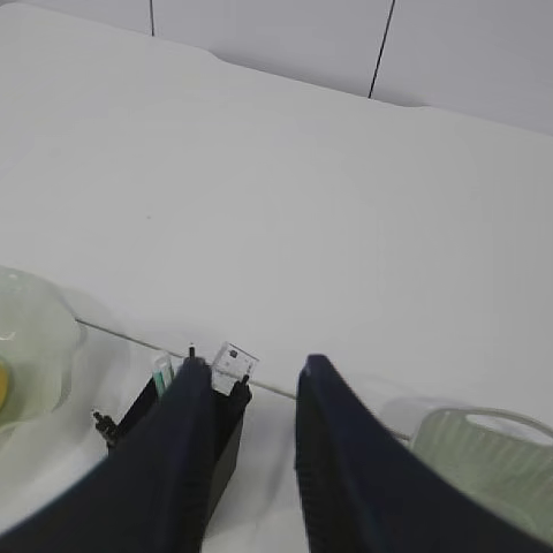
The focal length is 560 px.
Query: Sideways distance, fingertips to the basket at column 548, row 489? A rough figure will do.
Result: Should be 236 mm to the right.
Query: What's the approach-axis offset to the basket at column 548, row 489 from the fingertips? A rough figure will do.
Result: 226 mm from the fingertips.
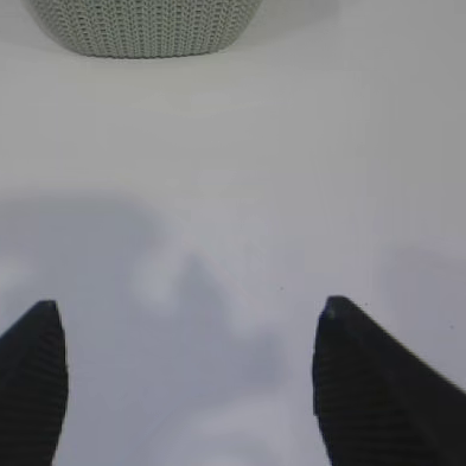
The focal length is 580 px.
Query: Sideways distance, fingertips to the basket at column 100, row 13? A rough figure will do.
Result: Should be 42 mm to the left.
Query: What's the approach-axis offset to the basket at column 100, row 13 from the fingertips? A rough figure will do.
Result: 223 mm from the fingertips.
